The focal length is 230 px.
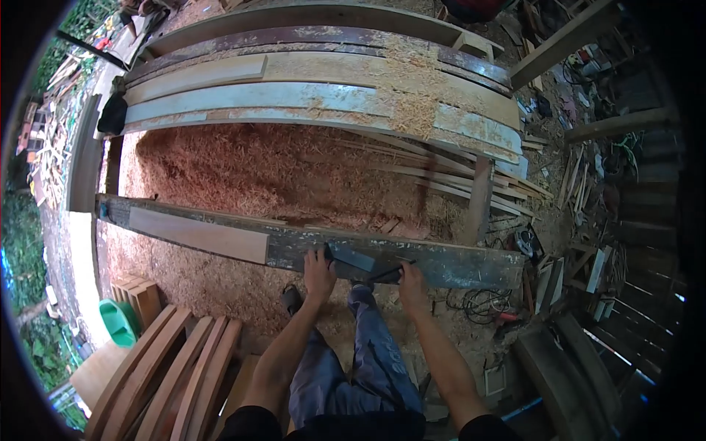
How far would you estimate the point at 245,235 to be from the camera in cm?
60.9

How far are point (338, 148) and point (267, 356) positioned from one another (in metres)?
0.850

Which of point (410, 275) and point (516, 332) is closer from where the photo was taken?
point (410, 275)

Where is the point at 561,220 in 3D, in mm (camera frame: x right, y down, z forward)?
(1699, -6, 1196)

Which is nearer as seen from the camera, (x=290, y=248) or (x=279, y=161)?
(x=290, y=248)

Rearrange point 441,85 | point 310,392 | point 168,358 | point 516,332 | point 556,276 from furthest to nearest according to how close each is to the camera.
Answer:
1. point 516,332
2. point 556,276
3. point 168,358
4. point 441,85
5. point 310,392

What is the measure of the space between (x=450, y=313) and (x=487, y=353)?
560mm

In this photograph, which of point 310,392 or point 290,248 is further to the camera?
point 290,248

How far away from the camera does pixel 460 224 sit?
1163 millimetres

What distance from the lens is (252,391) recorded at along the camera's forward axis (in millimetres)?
259

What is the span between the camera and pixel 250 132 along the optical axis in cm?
89.0

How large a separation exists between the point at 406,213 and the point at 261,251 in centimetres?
69.8

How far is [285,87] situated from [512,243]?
145.6 centimetres

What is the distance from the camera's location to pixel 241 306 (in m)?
1.210

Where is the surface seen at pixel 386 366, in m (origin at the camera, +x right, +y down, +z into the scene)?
(0.101, 0.379, 0.497)

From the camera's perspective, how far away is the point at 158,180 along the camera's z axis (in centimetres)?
100.5

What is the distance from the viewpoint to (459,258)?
64.5 centimetres

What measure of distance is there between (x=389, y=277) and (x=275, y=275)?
0.819 meters

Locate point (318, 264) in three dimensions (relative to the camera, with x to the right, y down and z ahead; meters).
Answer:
(-0.072, 0.107, 0.544)

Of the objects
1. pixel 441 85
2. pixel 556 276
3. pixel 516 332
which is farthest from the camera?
pixel 516 332

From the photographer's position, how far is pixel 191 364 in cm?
83.1

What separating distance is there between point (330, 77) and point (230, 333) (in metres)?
1.370

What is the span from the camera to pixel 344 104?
0.612 meters
